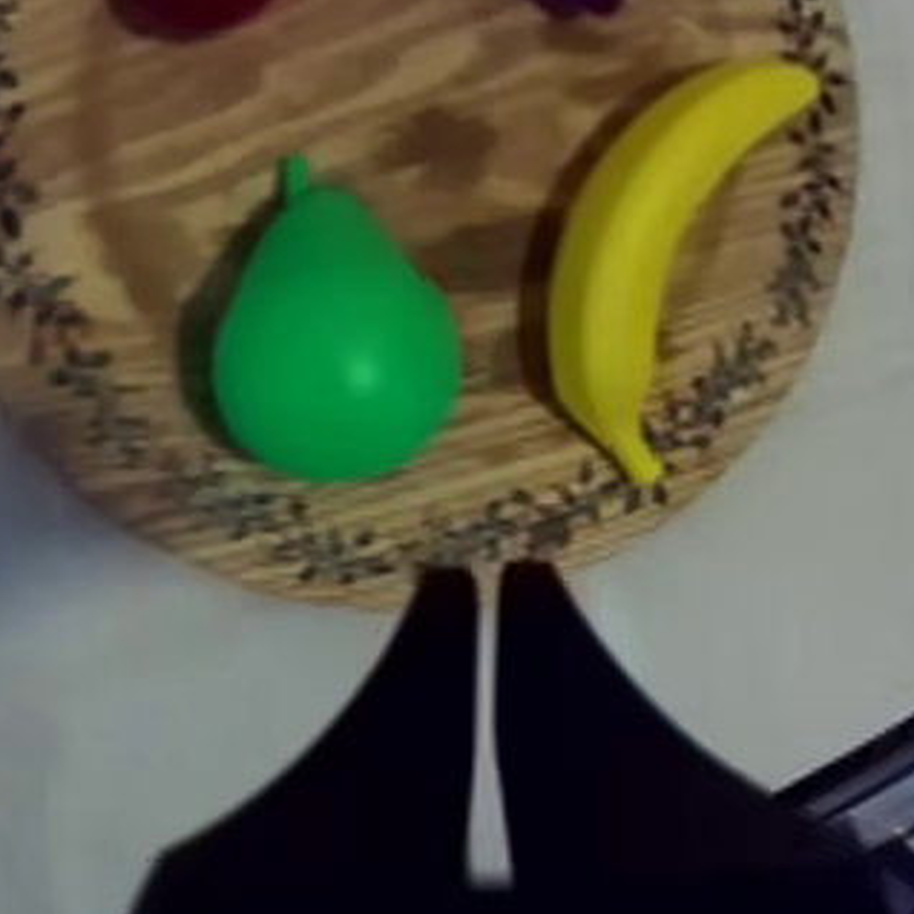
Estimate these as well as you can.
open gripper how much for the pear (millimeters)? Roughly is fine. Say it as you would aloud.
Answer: Sixty-eight millimetres.
